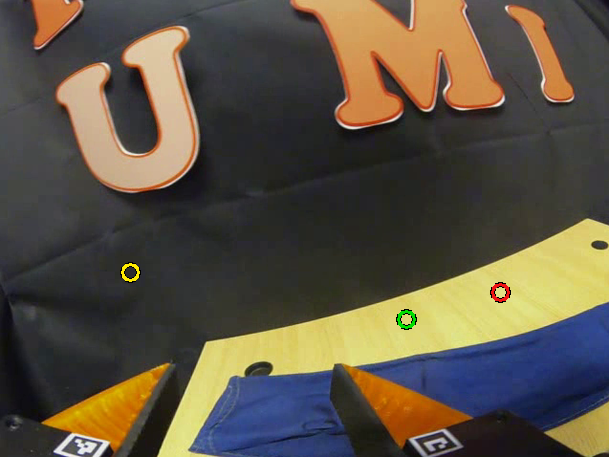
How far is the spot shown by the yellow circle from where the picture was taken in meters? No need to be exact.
About 0.55 meters.
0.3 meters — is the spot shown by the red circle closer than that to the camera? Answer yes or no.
No.
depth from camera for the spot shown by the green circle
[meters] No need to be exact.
About 0.56 meters.
